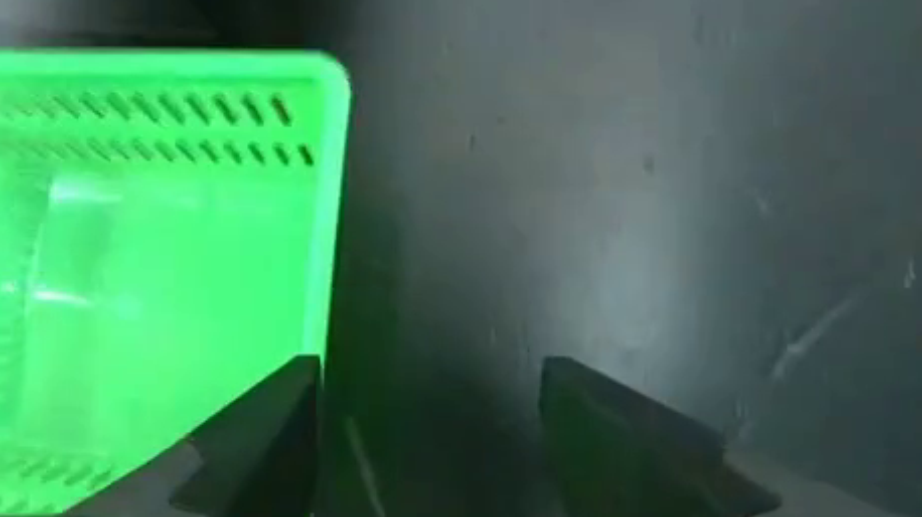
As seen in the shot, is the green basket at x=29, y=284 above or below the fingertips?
above

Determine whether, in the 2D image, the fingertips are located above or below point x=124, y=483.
above

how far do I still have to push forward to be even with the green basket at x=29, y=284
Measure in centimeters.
10.0 cm

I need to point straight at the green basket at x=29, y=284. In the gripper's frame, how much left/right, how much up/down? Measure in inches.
4.8 in to the left, 0.8 in down

